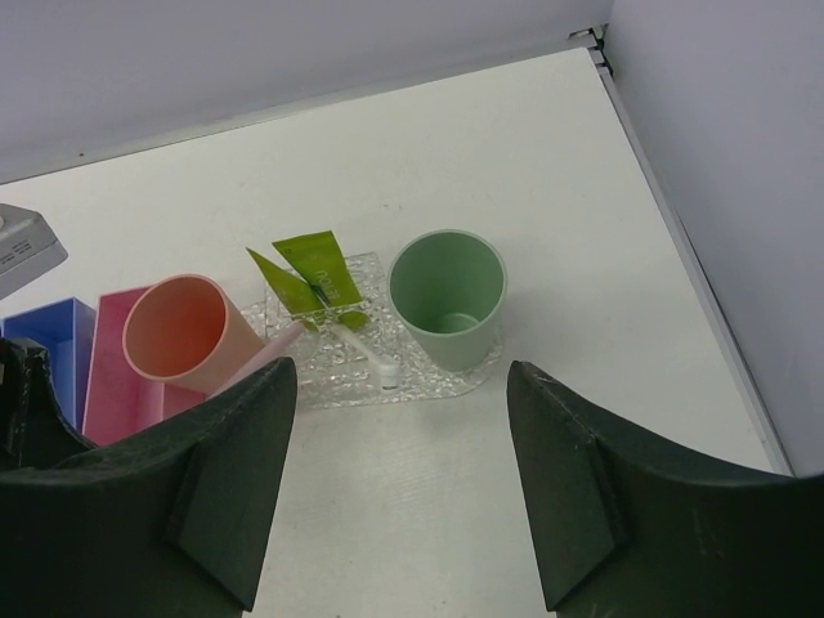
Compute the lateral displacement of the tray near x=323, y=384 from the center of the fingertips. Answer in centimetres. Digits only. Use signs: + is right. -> -7.9
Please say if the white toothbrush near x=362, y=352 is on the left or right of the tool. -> left
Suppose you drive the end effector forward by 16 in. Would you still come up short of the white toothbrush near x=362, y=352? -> No
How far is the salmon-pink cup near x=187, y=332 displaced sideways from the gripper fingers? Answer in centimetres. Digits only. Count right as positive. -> -19.4
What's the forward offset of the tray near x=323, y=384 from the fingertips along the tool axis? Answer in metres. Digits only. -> 0.177
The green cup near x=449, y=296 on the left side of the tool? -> No
